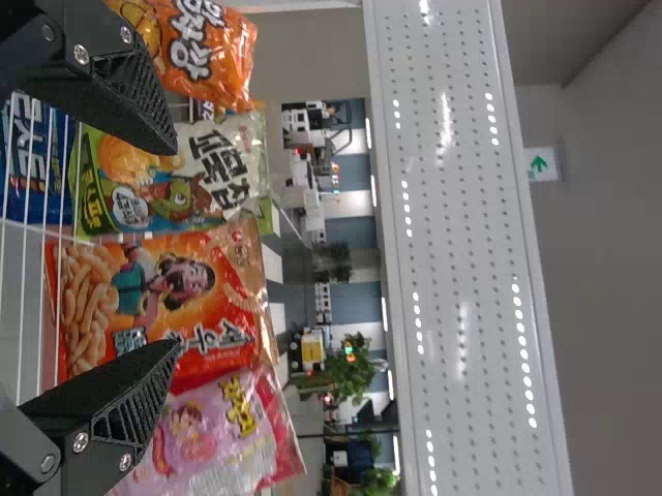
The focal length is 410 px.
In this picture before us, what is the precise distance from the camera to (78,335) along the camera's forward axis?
39.5cm

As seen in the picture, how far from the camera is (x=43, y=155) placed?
1.446 ft

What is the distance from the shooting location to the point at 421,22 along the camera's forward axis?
1.739 ft

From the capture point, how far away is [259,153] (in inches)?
19.12

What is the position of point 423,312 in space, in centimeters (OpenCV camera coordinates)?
(10.4, 8.0, 48.2)

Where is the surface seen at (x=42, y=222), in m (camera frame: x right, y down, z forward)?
(-0.313, -0.025, 0.432)

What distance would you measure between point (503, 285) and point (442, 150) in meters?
0.182

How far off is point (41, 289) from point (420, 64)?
0.501m

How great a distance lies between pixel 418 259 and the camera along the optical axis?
0.491 meters

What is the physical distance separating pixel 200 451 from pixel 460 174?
425mm

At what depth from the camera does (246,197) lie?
18.47 inches

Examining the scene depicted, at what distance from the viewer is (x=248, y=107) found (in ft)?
1.749

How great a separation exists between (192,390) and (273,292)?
595.9 cm

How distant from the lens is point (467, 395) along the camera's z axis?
470mm

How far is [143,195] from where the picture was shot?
0.434m

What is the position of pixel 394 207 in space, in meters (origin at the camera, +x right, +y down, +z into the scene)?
(0.072, -0.047, 0.500)

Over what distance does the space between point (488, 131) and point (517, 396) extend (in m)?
0.321

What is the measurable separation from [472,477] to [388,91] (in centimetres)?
47.4
